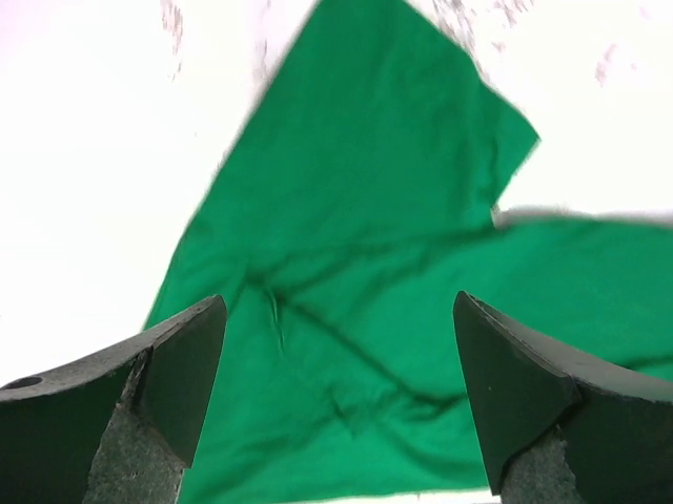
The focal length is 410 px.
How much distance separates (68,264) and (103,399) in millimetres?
219

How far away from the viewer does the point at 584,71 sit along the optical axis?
0.857ft

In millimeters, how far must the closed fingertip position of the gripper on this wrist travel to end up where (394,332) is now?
177

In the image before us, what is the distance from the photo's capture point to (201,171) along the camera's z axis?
24.4 centimetres

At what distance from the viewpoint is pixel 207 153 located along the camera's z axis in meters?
0.24

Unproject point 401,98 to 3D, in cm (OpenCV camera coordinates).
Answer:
(3.5, -9.3, 24.6)

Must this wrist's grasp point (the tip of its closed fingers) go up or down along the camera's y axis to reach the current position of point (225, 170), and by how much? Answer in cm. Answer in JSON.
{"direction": "up", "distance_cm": 6.8}

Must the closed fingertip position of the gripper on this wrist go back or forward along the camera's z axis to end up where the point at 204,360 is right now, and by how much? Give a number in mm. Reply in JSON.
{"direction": "back", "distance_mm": 24}

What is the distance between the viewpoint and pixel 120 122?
22.5 cm

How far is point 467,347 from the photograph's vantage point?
13.3 cm

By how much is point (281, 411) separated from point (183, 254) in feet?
0.49

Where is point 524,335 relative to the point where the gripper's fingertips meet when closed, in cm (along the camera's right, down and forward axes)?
(4.7, 0.2, -4.7)

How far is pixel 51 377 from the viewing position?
77 millimetres

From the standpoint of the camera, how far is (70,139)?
224mm

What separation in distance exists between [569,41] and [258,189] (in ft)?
0.70

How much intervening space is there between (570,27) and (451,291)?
0.611 ft

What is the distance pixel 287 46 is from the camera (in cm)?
22.4

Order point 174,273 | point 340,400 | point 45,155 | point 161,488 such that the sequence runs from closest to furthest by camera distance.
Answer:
1. point 161,488
2. point 45,155
3. point 174,273
4. point 340,400

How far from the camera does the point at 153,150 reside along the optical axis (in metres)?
0.23

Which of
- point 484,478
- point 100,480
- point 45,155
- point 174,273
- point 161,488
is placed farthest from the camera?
point 484,478

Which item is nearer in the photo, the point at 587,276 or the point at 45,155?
the point at 45,155

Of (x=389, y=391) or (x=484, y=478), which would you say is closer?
(x=389, y=391)

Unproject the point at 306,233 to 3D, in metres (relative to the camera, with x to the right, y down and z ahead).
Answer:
(-0.023, -0.013, 0.269)

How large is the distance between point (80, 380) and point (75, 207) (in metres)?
0.20

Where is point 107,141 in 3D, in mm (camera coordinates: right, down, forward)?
(-131, -63, 228)

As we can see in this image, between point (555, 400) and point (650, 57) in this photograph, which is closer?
point (555, 400)

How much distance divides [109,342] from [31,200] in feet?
0.34
